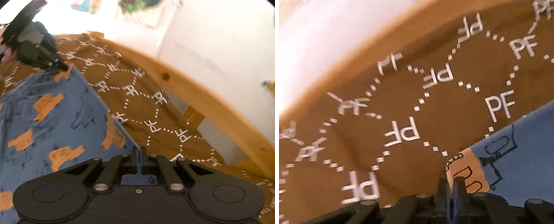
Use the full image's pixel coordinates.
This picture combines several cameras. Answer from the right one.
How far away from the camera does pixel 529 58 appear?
260mm

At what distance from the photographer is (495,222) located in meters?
0.075

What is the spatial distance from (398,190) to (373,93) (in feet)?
0.376

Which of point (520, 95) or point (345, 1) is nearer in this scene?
point (520, 95)

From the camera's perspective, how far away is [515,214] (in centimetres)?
8.0

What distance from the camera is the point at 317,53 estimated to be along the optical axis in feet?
1.236

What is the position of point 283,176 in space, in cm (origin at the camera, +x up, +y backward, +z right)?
(-5.7, -20.9, -12.5)

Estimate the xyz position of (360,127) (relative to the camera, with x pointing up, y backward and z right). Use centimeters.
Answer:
(-1.5, -24.0, -5.4)

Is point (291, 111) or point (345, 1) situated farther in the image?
point (345, 1)

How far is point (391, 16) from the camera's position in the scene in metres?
0.363

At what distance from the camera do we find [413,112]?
0.250 meters

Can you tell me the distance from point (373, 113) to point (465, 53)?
121 mm

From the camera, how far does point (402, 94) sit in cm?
26.6

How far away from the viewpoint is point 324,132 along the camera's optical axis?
0.788ft

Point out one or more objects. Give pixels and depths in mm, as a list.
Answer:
- brown bedspread (413, 103): 257 mm

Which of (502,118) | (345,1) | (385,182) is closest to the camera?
(385,182)

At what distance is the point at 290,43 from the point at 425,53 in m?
0.225

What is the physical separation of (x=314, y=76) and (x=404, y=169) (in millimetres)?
263
